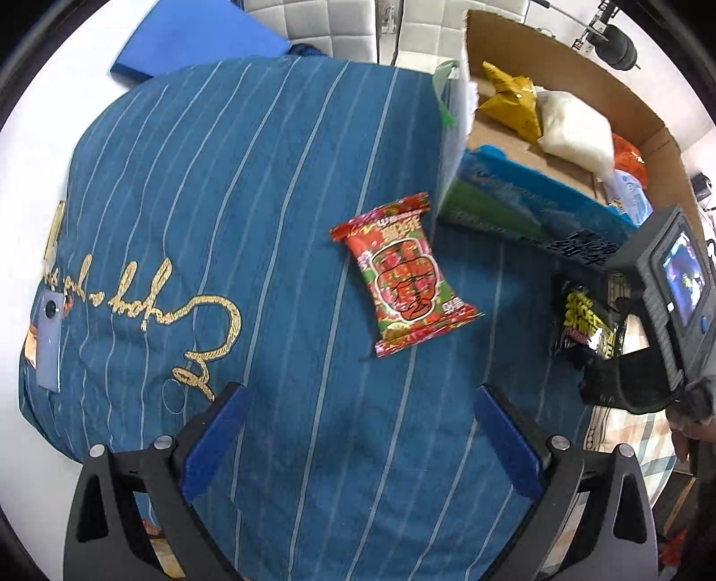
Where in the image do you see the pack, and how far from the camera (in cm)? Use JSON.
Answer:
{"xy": [581, 322], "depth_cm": 18.3}

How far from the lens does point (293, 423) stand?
0.672ft

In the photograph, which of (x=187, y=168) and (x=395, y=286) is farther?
(x=187, y=168)

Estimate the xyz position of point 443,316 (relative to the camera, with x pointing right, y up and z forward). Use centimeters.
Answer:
(6.0, -0.9, 19.0)

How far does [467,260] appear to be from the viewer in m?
0.22

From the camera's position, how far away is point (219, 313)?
216 mm

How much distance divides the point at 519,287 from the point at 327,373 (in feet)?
0.59

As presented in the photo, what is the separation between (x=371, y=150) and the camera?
0.23m

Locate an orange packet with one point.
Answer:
(629, 159)

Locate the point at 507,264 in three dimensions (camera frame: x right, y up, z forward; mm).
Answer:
(130, 35, 216)

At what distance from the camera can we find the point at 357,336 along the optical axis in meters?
0.21

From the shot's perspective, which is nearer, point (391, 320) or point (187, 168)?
point (391, 320)

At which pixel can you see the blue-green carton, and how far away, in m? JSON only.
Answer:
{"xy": [514, 201], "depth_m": 0.153}

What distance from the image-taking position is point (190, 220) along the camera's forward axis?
0.22 metres

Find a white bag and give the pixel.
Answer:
(577,130)

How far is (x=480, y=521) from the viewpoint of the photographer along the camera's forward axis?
186 mm

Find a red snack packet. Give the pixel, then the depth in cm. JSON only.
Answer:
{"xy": [402, 275], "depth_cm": 19.5}

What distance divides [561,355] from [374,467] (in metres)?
0.20

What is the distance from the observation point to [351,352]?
8.29 inches

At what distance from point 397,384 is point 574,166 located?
0.32 metres

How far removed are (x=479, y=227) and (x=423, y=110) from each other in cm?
15.1

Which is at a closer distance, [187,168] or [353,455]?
[353,455]

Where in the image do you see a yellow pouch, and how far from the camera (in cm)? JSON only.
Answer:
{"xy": [510, 103], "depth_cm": 18.8}
